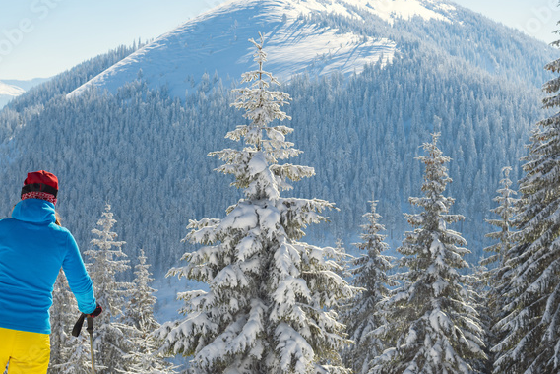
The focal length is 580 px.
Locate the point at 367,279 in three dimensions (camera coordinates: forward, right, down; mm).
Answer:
(27679, 4229, 4433)

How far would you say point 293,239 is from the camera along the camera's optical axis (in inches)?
548

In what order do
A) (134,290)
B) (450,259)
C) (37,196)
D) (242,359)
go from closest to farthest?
1. (37,196)
2. (242,359)
3. (450,259)
4. (134,290)

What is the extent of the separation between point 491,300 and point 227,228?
15133mm

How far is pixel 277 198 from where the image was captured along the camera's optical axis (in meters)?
13.4

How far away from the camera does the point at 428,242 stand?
67.1 feet

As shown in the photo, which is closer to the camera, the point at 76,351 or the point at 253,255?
the point at 253,255

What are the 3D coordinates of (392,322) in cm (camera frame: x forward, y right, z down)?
(2130, 417, 502)

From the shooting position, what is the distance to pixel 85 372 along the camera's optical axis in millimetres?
25830

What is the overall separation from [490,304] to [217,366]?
15.6 metres

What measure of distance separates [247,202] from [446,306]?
984cm

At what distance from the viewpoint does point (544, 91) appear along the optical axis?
59.4ft

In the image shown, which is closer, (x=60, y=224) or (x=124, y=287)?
(x=60, y=224)

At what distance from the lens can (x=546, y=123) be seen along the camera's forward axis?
17433 mm

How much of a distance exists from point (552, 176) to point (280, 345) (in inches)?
406

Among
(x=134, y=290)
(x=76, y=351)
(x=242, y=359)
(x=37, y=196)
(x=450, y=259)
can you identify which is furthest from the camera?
(x=134, y=290)

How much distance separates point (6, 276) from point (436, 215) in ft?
58.3

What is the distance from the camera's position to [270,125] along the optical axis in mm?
14259

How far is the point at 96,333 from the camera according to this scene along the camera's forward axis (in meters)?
29.2

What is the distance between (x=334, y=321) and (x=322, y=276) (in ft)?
3.48

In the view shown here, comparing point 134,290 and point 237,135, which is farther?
point 134,290

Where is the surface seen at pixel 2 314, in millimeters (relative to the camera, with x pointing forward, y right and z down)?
(4192, -2004, 921)

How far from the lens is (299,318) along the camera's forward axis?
12.4m
